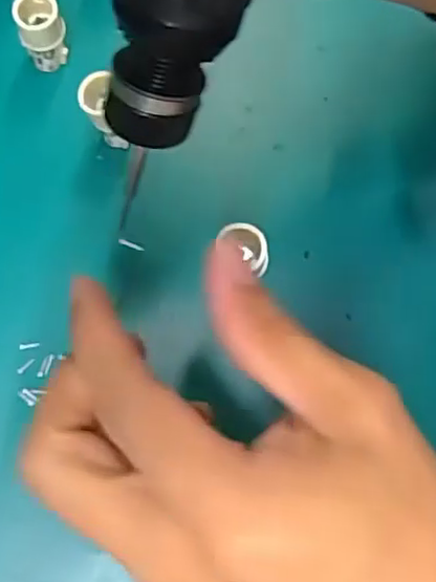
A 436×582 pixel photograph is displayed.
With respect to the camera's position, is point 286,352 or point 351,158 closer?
point 286,352

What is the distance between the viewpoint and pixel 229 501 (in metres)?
0.163

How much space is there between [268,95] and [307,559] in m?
0.207

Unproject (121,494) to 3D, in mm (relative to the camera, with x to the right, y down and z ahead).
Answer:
(-24, 49, 179)

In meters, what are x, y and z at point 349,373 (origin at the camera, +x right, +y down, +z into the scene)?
(0.033, 0.020, 0.186)

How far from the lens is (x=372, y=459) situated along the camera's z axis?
0.581 ft

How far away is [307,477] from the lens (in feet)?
0.557

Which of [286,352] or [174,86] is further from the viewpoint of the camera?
[286,352]

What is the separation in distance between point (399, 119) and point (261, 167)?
0.217 feet

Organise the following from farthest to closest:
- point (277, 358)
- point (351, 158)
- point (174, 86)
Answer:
point (351, 158) > point (277, 358) > point (174, 86)

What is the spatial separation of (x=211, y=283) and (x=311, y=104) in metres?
0.161

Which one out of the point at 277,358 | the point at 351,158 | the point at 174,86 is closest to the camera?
the point at 174,86

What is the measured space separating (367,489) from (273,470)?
0.074 feet

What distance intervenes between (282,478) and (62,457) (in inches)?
2.18

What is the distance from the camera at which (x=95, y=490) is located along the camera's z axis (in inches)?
7.05

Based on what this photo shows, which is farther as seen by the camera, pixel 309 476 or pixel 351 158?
pixel 351 158

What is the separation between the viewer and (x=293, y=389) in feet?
0.600

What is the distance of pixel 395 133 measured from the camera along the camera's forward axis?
31.2cm

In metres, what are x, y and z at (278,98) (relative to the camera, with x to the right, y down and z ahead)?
(0.028, -0.090, 0.312)

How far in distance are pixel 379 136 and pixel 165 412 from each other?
0.191 meters

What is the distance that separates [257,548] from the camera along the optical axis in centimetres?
16.4

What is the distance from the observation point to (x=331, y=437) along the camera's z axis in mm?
180

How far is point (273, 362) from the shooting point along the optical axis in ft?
0.604
